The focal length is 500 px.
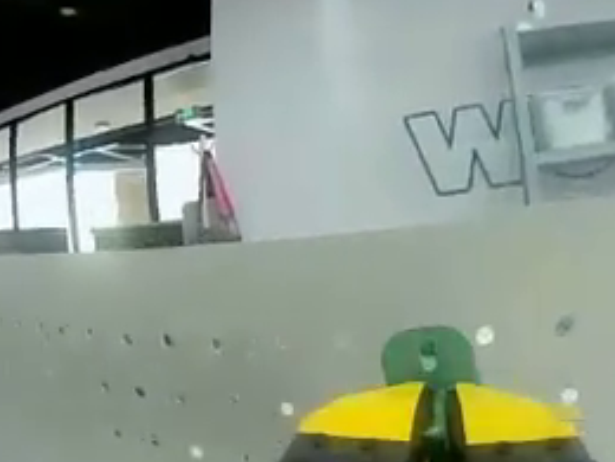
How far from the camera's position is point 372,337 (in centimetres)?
16.7

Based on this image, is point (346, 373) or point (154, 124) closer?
point (346, 373)

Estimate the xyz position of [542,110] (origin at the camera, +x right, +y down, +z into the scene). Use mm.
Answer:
(922, -468, 1774)

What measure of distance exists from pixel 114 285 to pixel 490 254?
0.521 ft

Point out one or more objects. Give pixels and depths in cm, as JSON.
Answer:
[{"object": "green hook", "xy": [426, 351], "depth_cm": 12.8}]

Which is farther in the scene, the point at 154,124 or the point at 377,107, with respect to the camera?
the point at 154,124

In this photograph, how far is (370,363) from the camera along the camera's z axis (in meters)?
0.168

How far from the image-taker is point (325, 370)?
0.573 ft

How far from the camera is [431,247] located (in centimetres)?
15.6

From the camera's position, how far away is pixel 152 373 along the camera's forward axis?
209 millimetres

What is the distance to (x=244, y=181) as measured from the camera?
2804 mm

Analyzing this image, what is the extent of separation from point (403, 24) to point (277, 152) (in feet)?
3.294

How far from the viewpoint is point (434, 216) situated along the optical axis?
2.609 m

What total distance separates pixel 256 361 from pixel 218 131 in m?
2.786

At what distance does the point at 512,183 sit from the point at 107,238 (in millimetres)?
3162

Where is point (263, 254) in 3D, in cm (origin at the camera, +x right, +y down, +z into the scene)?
(-1.6, 0.9, 18.1)

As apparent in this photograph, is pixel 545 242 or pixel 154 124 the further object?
pixel 154 124

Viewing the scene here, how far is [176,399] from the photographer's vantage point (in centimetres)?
20.5
